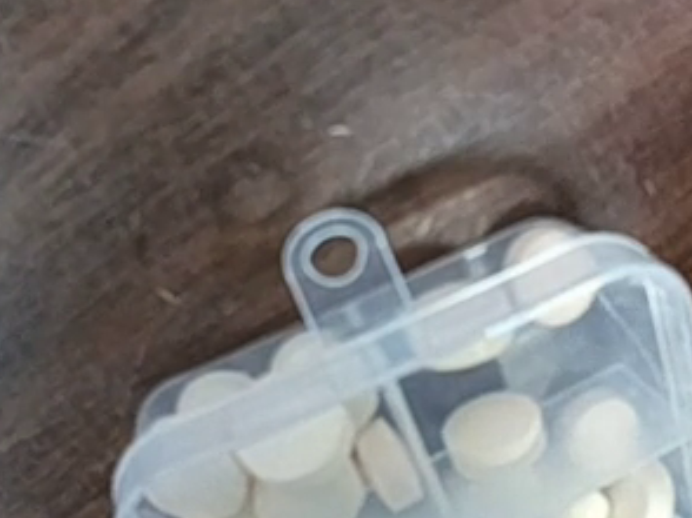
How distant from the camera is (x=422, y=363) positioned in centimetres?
8.2

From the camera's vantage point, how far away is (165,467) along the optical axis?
76mm

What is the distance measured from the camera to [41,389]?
0.291ft

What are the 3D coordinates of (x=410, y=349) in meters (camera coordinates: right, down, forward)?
(0.007, 0.009, 0.082)

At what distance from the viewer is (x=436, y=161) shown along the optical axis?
0.09m

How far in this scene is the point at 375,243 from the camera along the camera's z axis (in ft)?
0.29

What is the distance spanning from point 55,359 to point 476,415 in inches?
1.96

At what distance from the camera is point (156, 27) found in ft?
0.26

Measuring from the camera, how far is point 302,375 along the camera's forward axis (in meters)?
0.08

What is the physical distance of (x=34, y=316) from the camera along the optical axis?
0.09 meters

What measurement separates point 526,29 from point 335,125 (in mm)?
25

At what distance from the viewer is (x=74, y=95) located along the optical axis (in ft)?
0.26

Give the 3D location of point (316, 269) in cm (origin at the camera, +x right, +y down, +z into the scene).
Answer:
(-0.3, 0.1, 8.9)

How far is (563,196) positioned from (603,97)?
1.3cm

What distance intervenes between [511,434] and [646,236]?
31mm

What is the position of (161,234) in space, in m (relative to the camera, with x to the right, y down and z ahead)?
(-0.020, -0.003, 0.086)
